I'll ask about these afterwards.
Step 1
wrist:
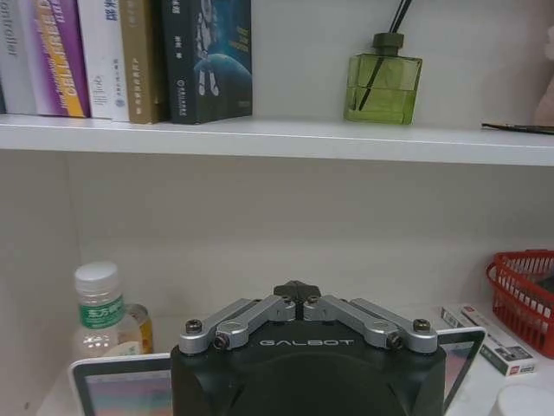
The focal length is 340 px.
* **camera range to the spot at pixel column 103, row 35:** 27.7 cm
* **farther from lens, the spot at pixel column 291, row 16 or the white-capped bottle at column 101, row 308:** the spot at pixel column 291, row 16
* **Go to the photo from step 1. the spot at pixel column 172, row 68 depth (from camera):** 28.7 cm
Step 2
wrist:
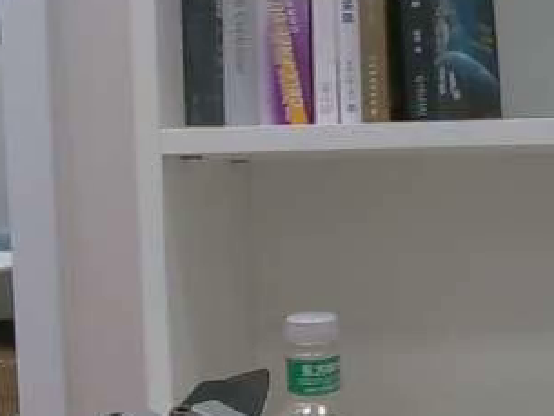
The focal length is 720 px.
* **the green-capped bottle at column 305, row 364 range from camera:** 52.9 cm
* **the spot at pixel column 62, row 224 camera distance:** 80.3 cm
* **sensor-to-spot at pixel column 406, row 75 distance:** 53.3 cm
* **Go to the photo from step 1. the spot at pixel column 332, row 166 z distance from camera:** 53.7 cm
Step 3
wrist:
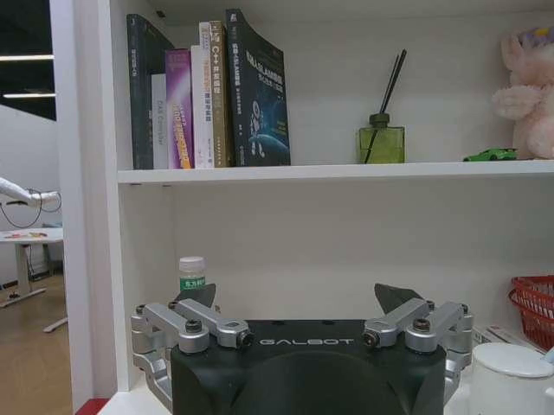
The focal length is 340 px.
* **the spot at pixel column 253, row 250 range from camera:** 74.3 cm
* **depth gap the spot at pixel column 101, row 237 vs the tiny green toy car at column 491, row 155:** 25.7 cm
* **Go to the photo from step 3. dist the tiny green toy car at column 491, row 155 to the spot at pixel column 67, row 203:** 71.3 cm
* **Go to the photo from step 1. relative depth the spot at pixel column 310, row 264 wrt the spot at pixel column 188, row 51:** 30.5 cm
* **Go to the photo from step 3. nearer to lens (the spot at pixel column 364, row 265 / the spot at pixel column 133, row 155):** the spot at pixel column 133, row 155
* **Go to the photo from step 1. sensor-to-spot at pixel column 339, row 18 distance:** 46.6 cm
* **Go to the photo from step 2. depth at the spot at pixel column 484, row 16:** 65.0 cm
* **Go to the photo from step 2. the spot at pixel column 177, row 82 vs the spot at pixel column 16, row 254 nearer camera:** the spot at pixel column 177, row 82
